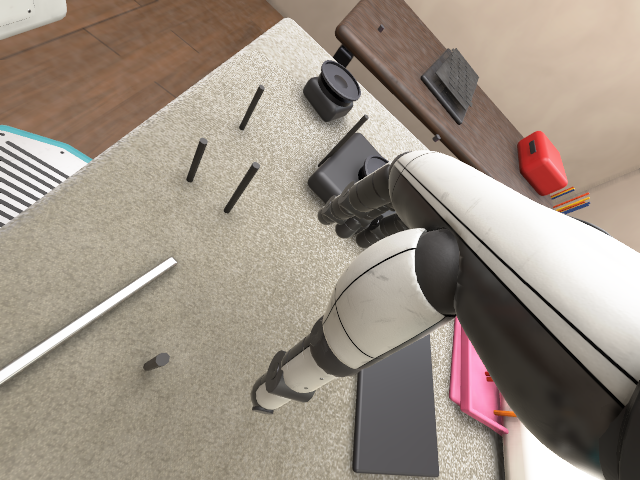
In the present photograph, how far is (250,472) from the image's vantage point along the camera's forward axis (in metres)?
0.33

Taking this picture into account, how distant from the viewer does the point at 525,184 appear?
1.41m

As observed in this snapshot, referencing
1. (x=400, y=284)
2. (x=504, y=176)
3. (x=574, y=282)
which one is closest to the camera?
(x=574, y=282)

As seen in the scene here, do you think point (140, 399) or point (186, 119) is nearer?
point (140, 399)

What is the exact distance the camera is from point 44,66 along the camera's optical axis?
3.494ft

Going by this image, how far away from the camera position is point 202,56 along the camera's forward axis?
152.7 centimetres

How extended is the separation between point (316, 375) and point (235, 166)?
16.58 inches

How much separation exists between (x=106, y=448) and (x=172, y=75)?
1.57 meters

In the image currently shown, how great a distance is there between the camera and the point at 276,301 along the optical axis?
43.4 centimetres

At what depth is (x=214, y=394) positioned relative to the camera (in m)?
0.34

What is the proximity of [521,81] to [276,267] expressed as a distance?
2.43 metres

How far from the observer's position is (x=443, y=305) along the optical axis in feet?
0.32

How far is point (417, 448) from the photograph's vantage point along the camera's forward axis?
458 millimetres

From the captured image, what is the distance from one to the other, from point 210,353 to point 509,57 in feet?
8.24

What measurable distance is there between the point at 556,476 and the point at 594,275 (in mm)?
747

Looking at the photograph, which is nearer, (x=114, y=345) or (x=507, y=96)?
(x=114, y=345)

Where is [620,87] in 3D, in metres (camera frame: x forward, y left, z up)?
(1.850, -1.968, 0.999)

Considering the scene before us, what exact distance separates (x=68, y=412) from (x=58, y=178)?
0.71 meters

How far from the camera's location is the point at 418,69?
1.19 metres

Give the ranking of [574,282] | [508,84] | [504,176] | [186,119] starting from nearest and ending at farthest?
[574,282]
[186,119]
[504,176]
[508,84]

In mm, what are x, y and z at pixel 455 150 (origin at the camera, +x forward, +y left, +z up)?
(1143, -548, 362)

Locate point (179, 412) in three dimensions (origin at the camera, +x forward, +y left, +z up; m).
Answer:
(0.318, 0.158, -0.194)

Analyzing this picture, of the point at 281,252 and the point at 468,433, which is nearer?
the point at 281,252
